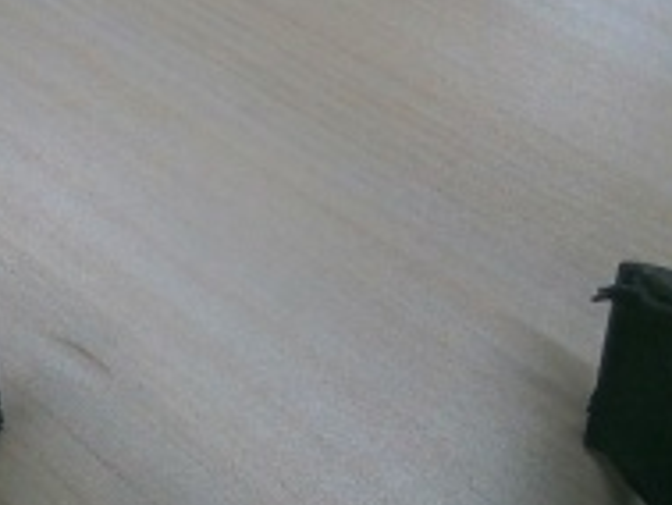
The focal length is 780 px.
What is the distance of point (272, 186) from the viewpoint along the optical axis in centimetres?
12.1

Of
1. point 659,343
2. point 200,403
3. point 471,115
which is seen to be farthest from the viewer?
point 471,115

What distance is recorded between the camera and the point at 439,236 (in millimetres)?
121

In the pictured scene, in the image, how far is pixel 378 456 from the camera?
0.341ft

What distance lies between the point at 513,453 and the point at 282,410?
0.031 m

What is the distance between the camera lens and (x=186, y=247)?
0.376ft

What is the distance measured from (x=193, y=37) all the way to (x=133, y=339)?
0.057 meters

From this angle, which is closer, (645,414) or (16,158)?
(645,414)

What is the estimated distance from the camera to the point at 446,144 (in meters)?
0.130

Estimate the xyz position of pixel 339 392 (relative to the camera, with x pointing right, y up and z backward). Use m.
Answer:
(0.000, -0.019, -0.107)

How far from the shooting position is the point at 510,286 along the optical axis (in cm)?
11.9

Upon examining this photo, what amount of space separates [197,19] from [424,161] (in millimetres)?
48

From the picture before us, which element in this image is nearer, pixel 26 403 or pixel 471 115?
pixel 26 403

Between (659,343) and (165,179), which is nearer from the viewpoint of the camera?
(659,343)

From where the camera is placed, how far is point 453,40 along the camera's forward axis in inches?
5.53

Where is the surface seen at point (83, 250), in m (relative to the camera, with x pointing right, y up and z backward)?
(-0.038, 0.000, -0.112)

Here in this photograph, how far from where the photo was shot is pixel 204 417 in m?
0.103

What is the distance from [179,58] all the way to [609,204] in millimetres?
74

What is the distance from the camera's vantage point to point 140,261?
0.113 metres

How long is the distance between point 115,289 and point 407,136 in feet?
0.175

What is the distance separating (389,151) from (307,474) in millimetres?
54

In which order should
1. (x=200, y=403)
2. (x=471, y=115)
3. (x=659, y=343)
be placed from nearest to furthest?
(x=659, y=343)
(x=200, y=403)
(x=471, y=115)

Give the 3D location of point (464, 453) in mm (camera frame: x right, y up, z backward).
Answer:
(16, -27, -106)
